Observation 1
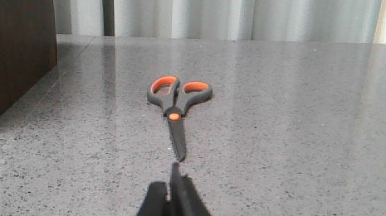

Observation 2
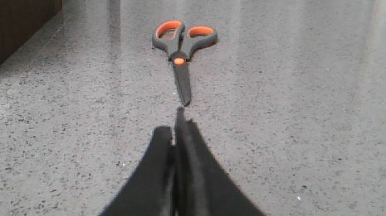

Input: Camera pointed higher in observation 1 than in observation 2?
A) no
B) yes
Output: B
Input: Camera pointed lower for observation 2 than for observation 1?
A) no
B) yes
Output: B
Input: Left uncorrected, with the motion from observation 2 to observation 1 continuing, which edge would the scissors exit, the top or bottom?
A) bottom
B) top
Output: A
